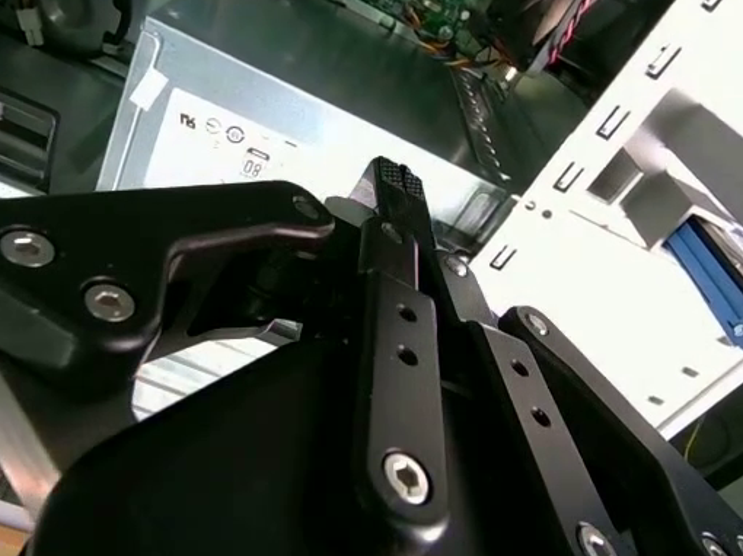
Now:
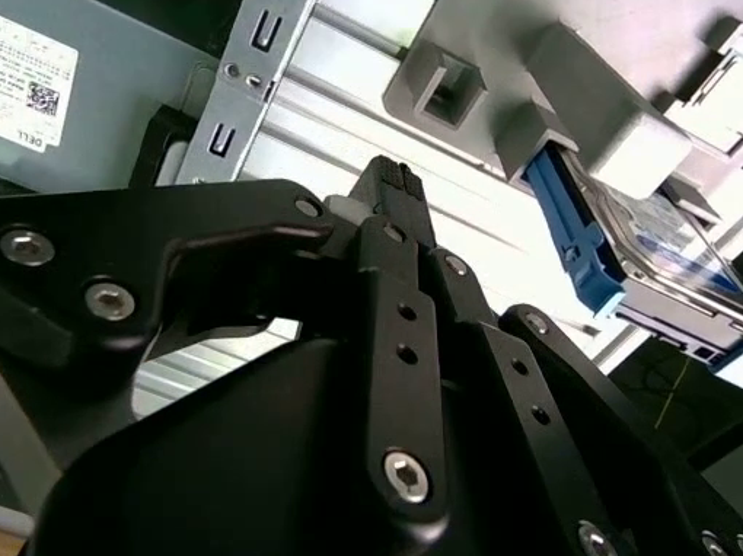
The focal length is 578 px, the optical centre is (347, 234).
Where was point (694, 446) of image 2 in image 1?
[722, 458]
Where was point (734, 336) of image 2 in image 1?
out of view
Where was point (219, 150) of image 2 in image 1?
[497, 265]
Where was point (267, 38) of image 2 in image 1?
[566, 182]
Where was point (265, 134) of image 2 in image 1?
hidden
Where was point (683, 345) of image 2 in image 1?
out of view
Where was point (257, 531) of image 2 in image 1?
on the gripper
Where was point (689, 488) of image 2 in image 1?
on the gripper
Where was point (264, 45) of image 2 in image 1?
[562, 187]
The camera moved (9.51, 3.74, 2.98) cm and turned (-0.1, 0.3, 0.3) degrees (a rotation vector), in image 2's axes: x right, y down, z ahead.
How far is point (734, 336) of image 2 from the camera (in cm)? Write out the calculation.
Same point in image 1: out of view, so can't triangulate
Depth ≈ 23.9 cm
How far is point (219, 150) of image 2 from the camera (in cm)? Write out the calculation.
Same point in image 1: (497, 265)
Lens distortion: small
Corrected for the turn = (497, 265) rotated by (0.1, -0.3, -0.3) degrees = (494, 263)
Disparity in x = 494 − 219 = 275 px
Pixels from centre = 494 − 347 = 147 px
Depth = (focal length × move right − pixels from centre × move ahead) ÷ disparity = (578 × 9.51 − 147 × 2.98) ÷ 275 = (5496.78 − 438.06) ÷ 275 = 5058.72 ÷ 275 = 18.4 cm
